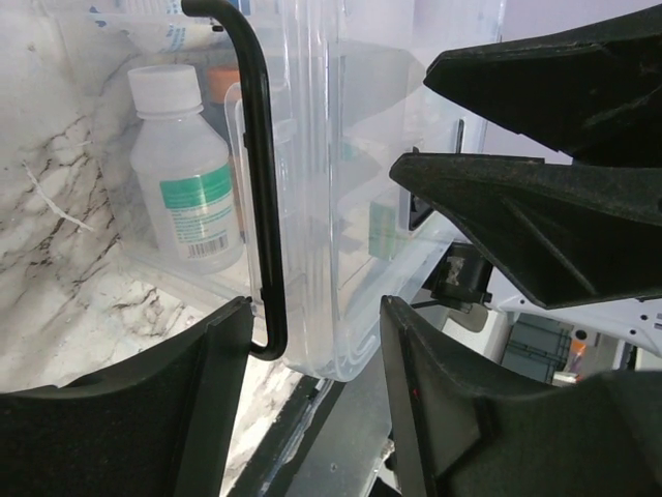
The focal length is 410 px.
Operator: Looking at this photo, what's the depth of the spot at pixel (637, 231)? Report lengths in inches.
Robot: 4.7 in
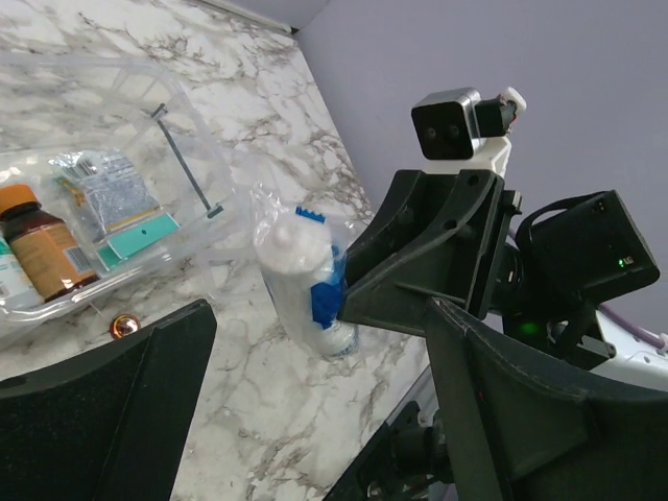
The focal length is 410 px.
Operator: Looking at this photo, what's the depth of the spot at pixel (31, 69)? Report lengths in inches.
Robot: 15.4 in
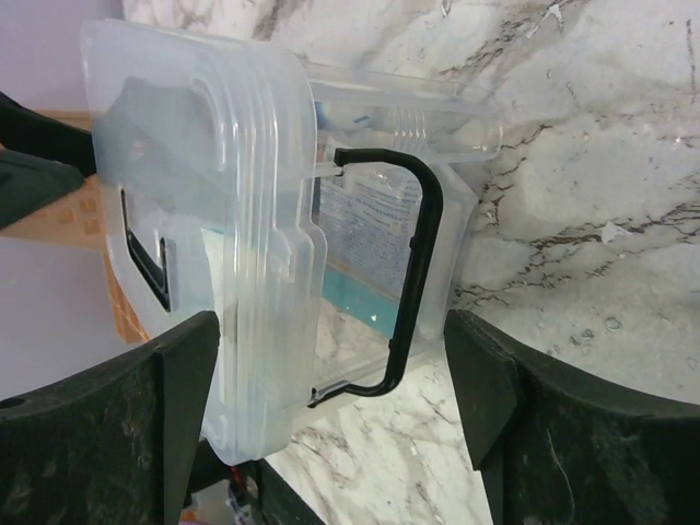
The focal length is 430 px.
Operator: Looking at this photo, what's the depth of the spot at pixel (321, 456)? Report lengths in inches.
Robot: 15.8 in
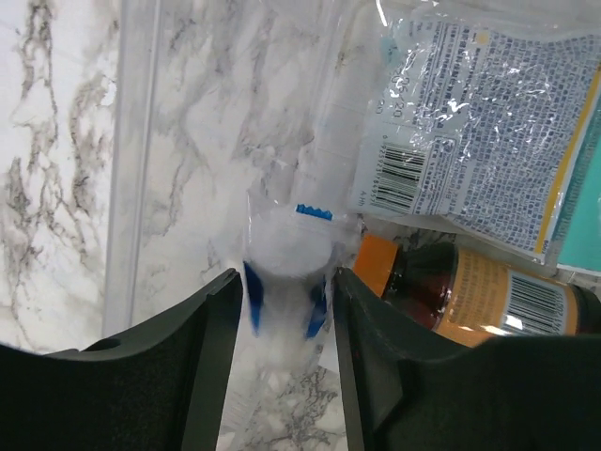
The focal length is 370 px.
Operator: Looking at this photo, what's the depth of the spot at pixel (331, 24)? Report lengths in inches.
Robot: 6.6 in
